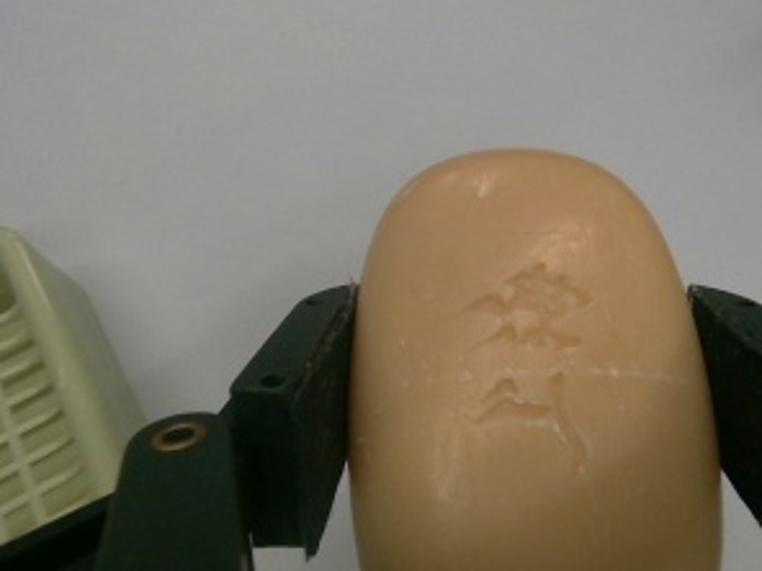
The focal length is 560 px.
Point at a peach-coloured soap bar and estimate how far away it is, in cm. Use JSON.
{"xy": [536, 477], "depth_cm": 7.1}
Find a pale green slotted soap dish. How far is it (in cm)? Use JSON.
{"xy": [29, 415], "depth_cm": 15.3}
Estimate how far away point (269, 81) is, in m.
0.252
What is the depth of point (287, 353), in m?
0.076
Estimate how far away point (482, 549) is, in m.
0.069
